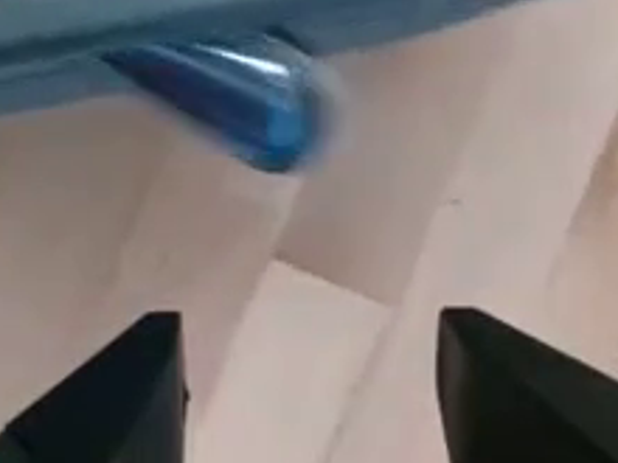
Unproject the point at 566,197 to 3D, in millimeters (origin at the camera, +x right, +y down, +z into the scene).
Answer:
(88, -12, 326)

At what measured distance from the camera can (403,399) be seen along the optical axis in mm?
319

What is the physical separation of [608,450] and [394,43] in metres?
0.249

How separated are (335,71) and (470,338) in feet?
0.707

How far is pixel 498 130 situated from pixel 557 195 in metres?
0.031

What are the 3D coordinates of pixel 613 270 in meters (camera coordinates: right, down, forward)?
(0.105, 0.013, 0.331)

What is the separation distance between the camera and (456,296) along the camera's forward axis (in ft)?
1.052

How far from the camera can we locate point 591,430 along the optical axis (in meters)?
0.078

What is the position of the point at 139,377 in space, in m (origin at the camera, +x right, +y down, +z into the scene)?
(-0.016, 0.014, 0.086)

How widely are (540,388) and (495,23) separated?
24.9cm

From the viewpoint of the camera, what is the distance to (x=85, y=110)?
291 millimetres

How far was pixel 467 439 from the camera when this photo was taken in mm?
100

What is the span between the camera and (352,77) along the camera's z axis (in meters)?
0.308

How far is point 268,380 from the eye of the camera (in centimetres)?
31.0

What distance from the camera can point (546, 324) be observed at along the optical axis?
328 mm

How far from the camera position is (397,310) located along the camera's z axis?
31.7cm
